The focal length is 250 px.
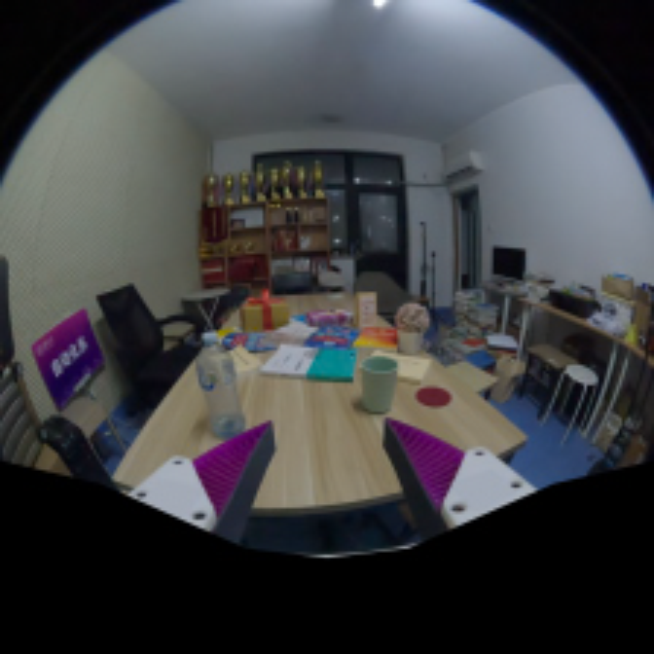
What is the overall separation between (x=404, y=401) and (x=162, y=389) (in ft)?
5.011

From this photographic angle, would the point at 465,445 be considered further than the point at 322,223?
No

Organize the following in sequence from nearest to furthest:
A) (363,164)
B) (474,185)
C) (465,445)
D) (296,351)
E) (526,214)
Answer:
(465,445)
(296,351)
(526,214)
(474,185)
(363,164)

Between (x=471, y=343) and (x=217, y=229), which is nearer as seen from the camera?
(x=471, y=343)

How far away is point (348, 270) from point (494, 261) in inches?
81.38

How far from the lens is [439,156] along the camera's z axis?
3327mm

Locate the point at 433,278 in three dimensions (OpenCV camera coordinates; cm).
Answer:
(158.9, -70.8, 359.7)

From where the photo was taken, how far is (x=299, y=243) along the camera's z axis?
11.050ft

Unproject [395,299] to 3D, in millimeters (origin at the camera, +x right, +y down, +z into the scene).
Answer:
(809, -318, 3004)

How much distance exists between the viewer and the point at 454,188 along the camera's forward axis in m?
3.299

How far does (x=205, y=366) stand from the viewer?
1.327ft

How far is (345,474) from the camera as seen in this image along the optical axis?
37.2 centimetres

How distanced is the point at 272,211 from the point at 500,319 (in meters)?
3.281

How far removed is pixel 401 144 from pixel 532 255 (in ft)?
8.987

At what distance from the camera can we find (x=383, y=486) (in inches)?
13.40

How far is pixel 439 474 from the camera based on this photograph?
0.273ft

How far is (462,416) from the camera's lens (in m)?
0.490

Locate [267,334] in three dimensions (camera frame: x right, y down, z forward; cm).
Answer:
(-25.6, 3.6, 104.2)

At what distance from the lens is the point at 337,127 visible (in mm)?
2919

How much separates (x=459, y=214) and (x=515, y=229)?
5.204 ft

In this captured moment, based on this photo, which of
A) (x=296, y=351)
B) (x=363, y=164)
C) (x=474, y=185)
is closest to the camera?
(x=296, y=351)

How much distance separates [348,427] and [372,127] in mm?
4053

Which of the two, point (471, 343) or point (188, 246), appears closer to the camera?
point (471, 343)
